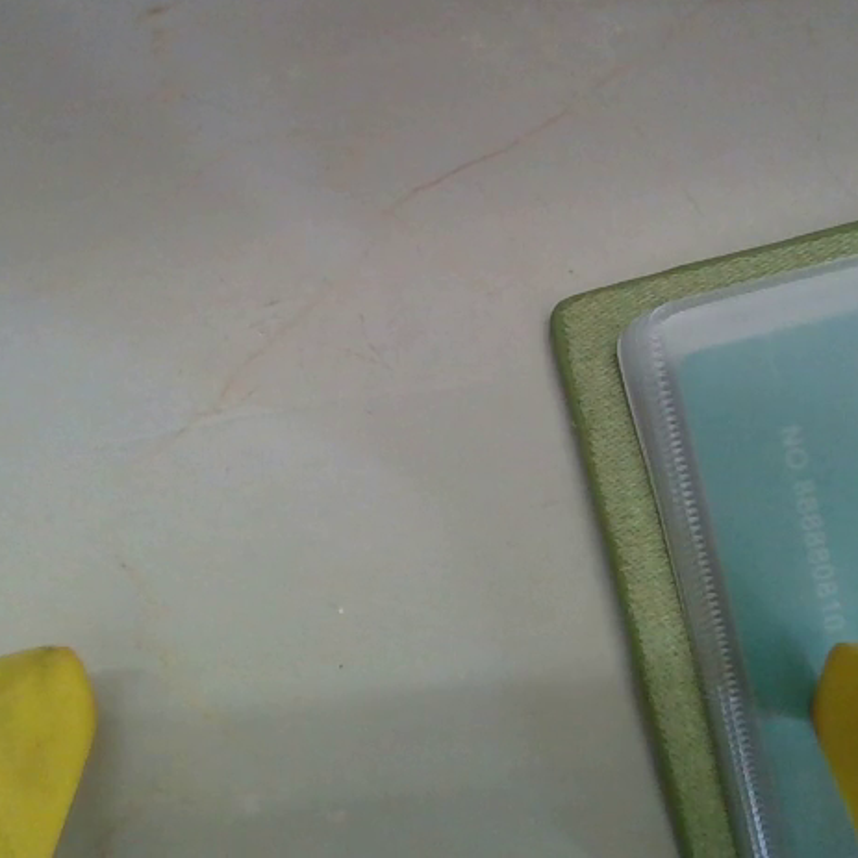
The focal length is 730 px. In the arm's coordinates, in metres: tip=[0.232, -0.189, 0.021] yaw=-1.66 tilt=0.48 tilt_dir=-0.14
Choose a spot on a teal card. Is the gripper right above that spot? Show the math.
Teal card: at (847, 488)
Where the gripper would land: (450, 661)
Offset right in the picture ≈ 0.053 m
Offset up in the picture ≈ 0.024 m
Picture right, in the arm's axes = (cos(yaw), sin(yaw)) = (cos(-1.66), sin(-1.66)) = (-0.089, -0.996)
Picture up, in the arm's axes = (-sin(yaw), cos(yaw)) = (0.996, -0.089)
Move = offset right × picture right + offset up × picture up = 0.053 × (-0.089, -0.996) + 0.024 × (0.996, -0.089) = (0.019, -0.055) m
Goal = tip + move = (0.232, -0.189) + (0.019, -0.055) = (0.251, -0.244) m
Distance to move = √(0.019² + (-0.055)²) = 0.058 m
Lined up (within 0.02 m)? 0.058 ≥ 0.02, so no
